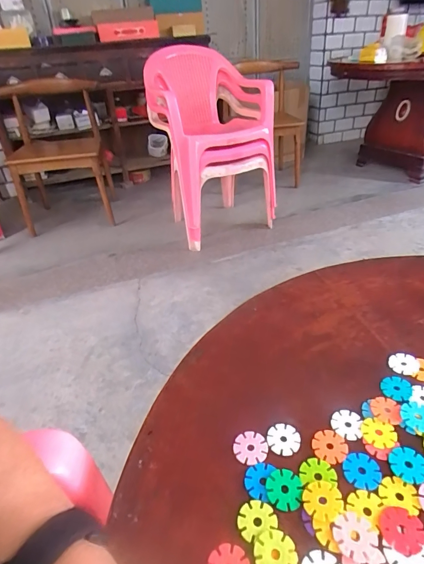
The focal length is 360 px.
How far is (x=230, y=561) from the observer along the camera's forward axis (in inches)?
11.02

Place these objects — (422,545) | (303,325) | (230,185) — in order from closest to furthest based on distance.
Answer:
(422,545), (303,325), (230,185)

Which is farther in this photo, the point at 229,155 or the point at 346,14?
the point at 346,14

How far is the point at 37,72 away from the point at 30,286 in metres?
1.151

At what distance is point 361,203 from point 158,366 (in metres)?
1.411

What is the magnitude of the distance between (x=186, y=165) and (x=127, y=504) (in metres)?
1.406

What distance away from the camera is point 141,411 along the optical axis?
1040 millimetres

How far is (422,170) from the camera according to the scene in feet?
6.607

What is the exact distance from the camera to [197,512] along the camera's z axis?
1.014 ft

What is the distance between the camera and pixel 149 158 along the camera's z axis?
7.685ft

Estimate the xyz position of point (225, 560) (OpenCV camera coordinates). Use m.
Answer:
(0.011, 0.209, 0.281)

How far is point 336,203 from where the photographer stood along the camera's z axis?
6.381ft

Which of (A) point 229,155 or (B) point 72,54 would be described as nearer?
(A) point 229,155

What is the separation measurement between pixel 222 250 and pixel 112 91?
123.2cm

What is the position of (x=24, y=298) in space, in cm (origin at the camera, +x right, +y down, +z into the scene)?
(-73.9, 6.3, 143.8)

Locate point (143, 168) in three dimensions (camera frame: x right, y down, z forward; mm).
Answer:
(-453, -759, 2364)

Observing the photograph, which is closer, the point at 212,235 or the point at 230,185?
the point at 212,235

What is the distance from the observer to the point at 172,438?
0.368 m

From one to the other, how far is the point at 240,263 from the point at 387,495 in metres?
1.297

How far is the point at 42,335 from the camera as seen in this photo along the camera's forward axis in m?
1.267

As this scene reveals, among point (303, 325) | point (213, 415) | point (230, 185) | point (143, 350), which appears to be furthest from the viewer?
point (230, 185)

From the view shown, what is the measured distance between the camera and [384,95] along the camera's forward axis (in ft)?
7.871

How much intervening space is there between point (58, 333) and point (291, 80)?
2161 millimetres
